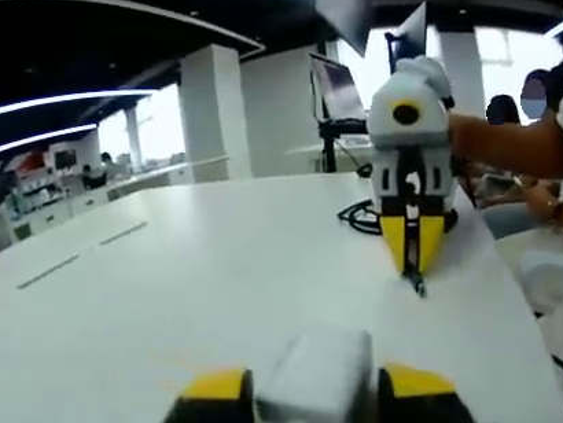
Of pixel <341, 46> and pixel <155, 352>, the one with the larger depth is pixel <341, 46>.
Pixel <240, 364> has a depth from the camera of 14.6 cm.
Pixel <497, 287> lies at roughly 16.4 cm from the camera.
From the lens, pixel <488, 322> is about 13.4 cm away.
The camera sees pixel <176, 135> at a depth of 533.2 cm.
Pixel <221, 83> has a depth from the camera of 420.7 cm.
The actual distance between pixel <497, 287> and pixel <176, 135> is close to 585.2 cm.
